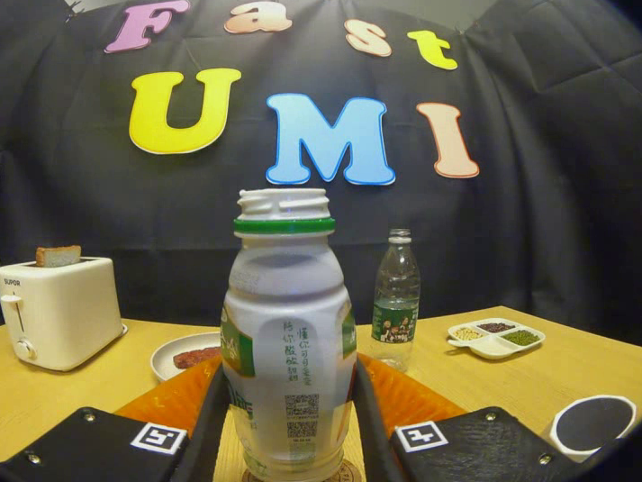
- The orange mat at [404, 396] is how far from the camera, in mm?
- 93 millimeters
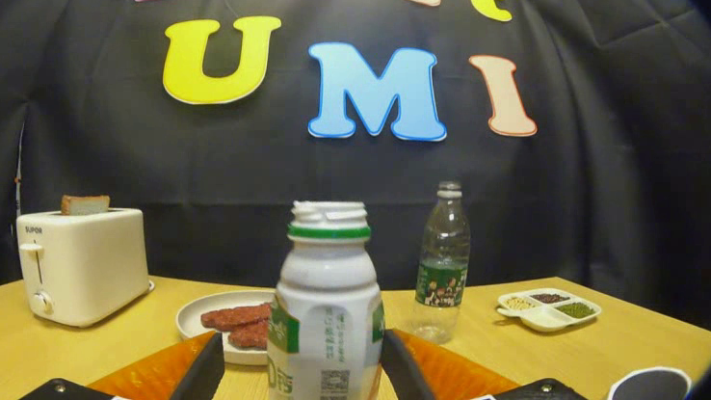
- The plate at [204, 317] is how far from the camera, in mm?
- 281 millimeters
